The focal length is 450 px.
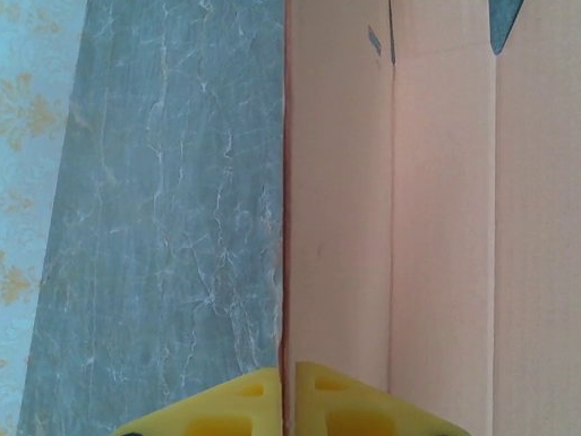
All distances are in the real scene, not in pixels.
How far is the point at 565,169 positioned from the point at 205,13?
214 millimetres

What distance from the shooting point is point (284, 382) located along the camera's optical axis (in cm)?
8.0

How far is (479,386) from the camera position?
149mm

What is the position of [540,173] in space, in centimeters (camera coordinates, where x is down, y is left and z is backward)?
(-1.4, -8.0, -14.3)

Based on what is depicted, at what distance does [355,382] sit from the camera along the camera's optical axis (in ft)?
0.265

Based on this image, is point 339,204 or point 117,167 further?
point 117,167

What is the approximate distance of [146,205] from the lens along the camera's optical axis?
0.957 feet

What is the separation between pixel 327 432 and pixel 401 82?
13.7 centimetres

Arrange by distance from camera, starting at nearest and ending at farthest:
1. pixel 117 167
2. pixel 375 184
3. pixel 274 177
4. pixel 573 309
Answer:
pixel 573 309, pixel 375 184, pixel 274 177, pixel 117 167

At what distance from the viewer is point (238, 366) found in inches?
9.19

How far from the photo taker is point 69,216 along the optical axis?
1.175ft

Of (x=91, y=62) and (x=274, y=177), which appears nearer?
(x=274, y=177)

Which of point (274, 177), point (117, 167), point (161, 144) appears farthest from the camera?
point (117, 167)

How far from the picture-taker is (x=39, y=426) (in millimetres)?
376

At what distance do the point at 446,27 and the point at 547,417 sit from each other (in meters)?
0.135

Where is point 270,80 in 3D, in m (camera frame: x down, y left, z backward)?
(-0.070, 0.011, -0.230)

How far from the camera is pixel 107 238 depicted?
1.050 ft

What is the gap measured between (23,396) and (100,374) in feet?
0.470

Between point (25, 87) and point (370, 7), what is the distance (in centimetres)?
29.6

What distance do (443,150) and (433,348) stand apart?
70mm

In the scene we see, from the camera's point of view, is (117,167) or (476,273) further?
(117,167)

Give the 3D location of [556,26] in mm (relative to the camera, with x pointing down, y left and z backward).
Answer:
(-62, -86, -144)

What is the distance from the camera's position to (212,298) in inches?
9.76
